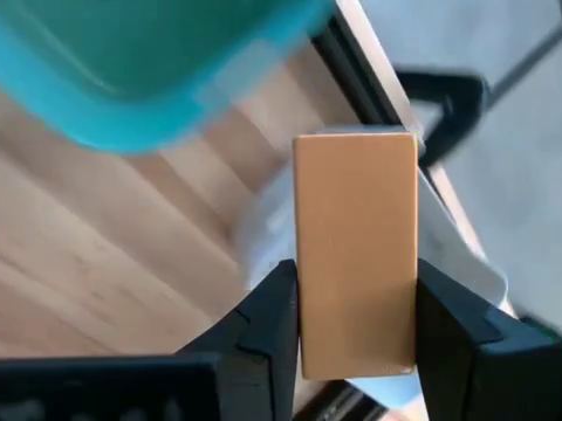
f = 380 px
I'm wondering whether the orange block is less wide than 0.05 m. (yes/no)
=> yes
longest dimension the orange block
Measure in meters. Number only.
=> 0.057
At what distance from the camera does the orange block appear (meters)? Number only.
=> 0.087
